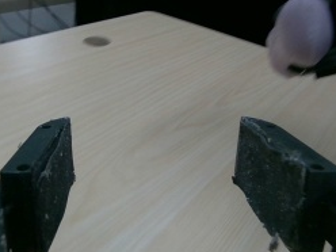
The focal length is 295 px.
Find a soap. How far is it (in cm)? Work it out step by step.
Position in the image: (302, 29)
Opposite edges: (278, 12), (323, 57)
Size in pixels = √((323 − 278)² + (57 − 12)²) = 64 px
True size ≈ 4.4 cm
Distance = focal length × true size / size in pixels = 295 × 4.4 / 64 = 20.3 cm
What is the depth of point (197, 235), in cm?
22.8
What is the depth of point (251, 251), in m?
0.221
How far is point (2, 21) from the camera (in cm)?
180.2
